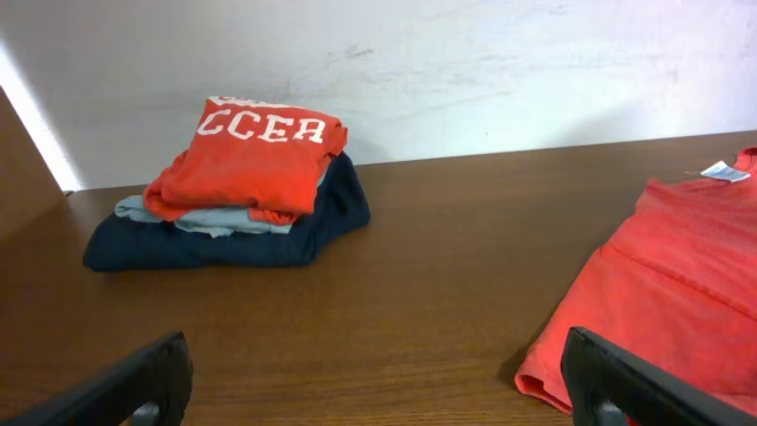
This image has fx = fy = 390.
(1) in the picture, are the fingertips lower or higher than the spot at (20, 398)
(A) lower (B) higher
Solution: (B)
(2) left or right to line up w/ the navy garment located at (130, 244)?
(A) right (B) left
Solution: (B)
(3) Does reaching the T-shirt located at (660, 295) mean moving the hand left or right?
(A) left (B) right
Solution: (B)
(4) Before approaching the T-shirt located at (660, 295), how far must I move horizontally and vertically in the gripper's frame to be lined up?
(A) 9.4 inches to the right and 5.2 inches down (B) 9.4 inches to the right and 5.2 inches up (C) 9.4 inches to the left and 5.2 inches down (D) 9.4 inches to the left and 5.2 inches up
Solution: (A)
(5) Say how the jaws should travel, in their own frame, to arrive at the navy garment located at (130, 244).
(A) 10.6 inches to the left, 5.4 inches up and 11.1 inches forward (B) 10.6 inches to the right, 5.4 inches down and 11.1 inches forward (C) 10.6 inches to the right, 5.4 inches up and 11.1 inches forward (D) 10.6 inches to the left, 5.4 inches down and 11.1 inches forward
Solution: (D)
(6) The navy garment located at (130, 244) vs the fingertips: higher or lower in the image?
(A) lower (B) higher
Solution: (B)
